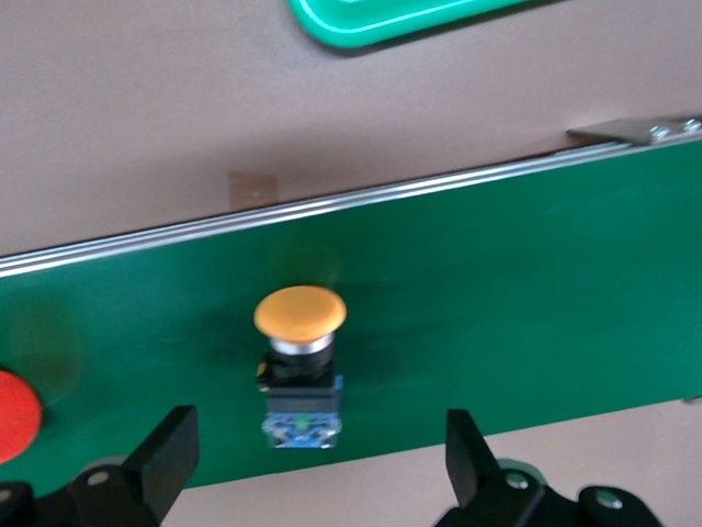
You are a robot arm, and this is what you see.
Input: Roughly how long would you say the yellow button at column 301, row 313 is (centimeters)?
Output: 4.1 cm
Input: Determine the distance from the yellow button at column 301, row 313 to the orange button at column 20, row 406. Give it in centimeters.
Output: 15.5 cm
